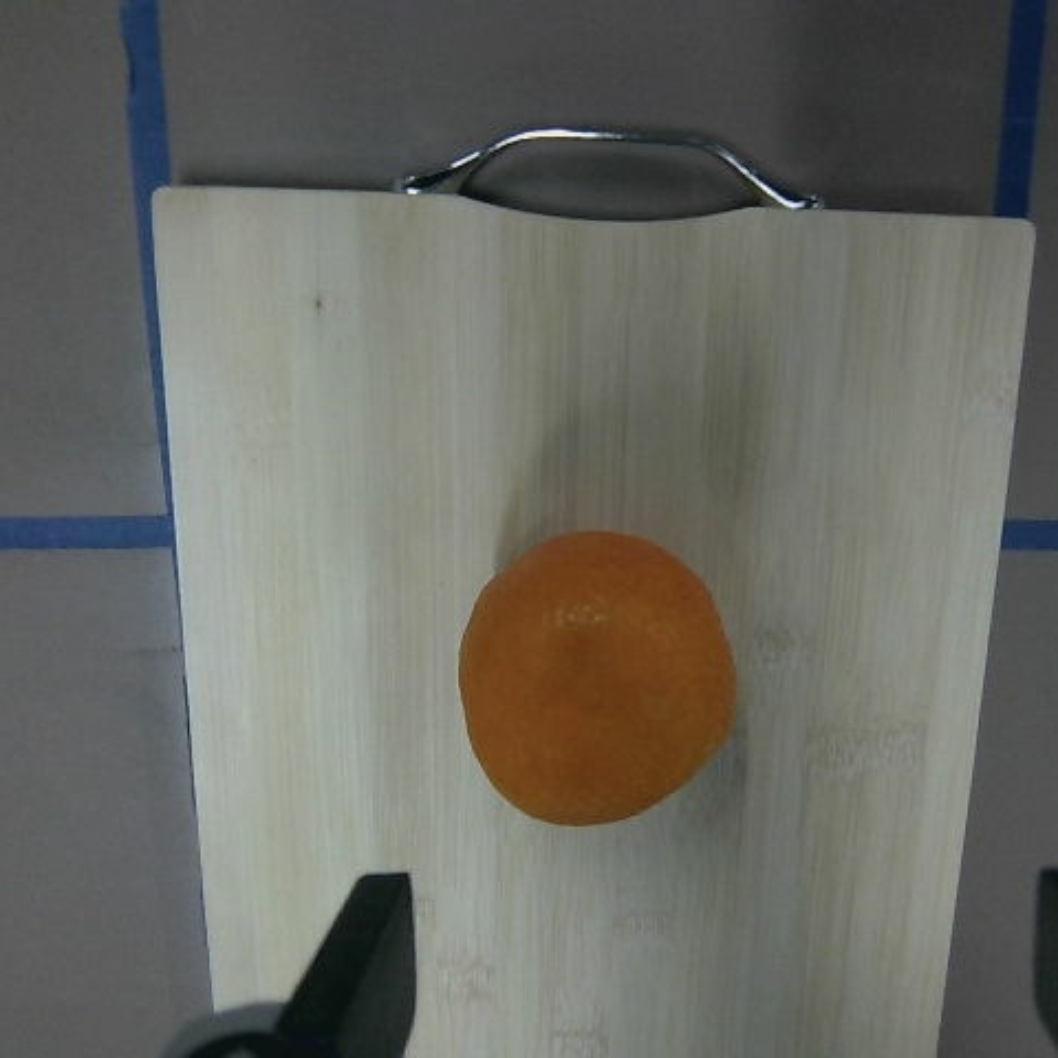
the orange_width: 0.064 m.
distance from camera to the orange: 0.228 m.
